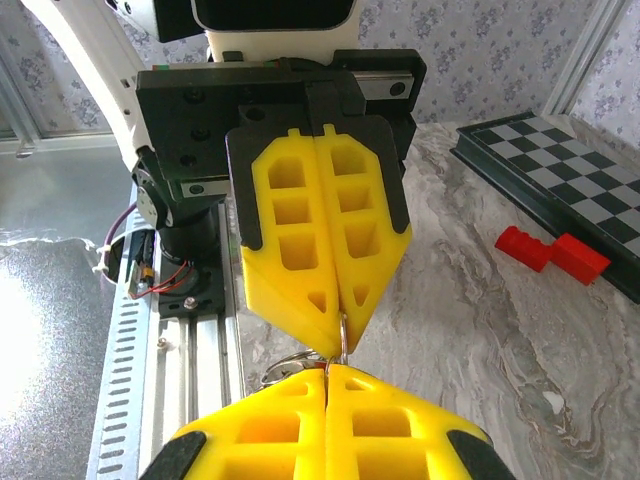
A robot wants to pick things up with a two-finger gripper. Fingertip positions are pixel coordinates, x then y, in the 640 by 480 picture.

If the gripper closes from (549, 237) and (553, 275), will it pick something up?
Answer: Yes

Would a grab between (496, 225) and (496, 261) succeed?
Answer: No

